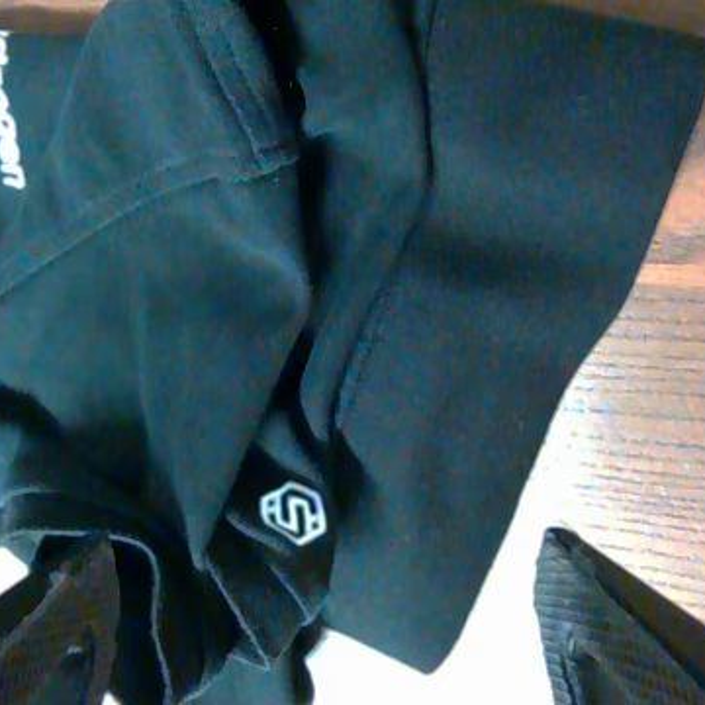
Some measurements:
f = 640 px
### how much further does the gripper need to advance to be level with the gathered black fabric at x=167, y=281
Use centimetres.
about 10.4 cm

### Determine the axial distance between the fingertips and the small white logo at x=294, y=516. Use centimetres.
about 6.9 cm

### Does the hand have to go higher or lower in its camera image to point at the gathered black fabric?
up

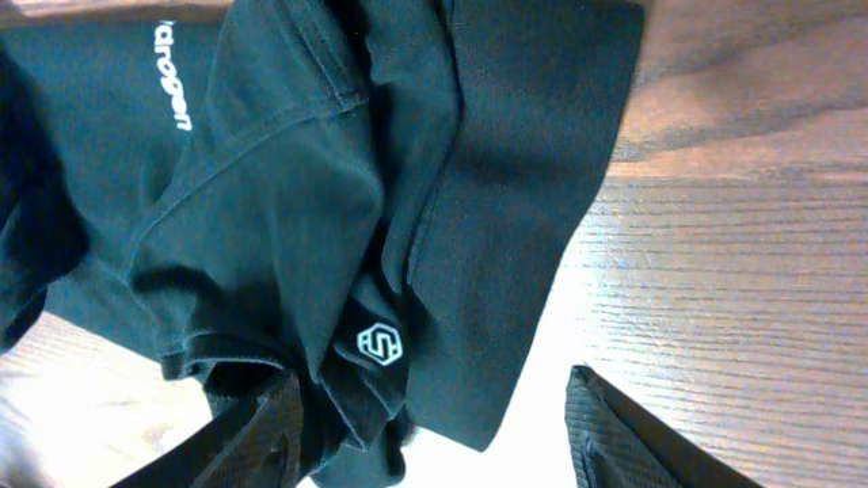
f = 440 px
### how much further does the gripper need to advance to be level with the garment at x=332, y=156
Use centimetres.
about 10.2 cm

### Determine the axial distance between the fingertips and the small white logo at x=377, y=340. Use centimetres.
about 7.3 cm

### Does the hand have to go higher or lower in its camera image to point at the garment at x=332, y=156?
up

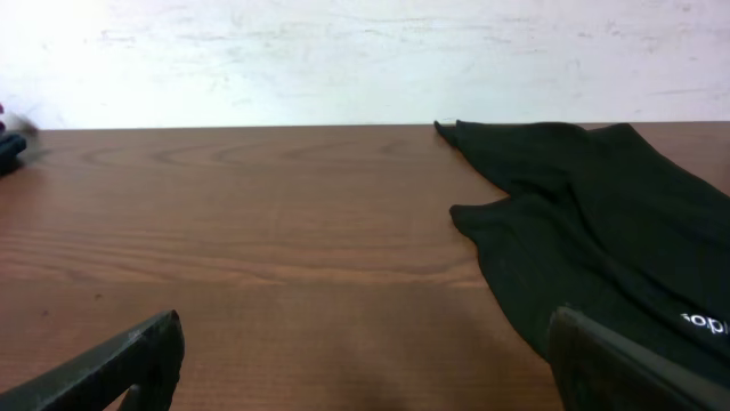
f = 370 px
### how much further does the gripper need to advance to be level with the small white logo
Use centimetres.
about 13.9 cm

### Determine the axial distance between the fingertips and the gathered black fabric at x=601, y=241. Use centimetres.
about 22.4 cm

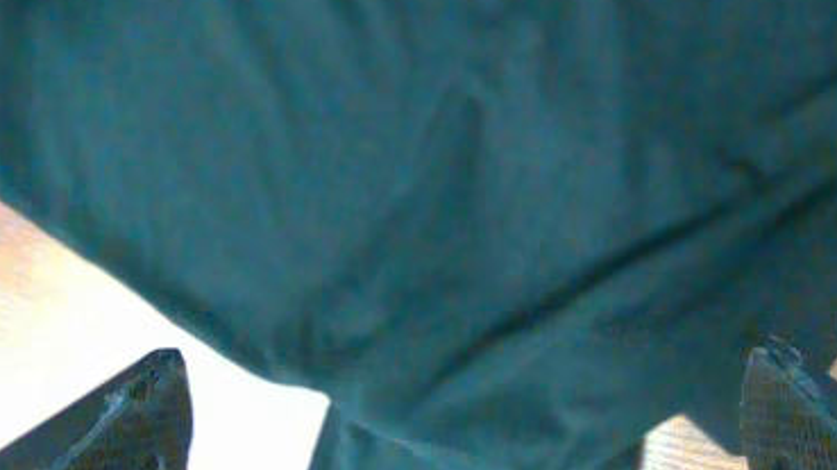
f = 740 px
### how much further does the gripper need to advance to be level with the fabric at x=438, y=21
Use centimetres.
about 32.3 cm

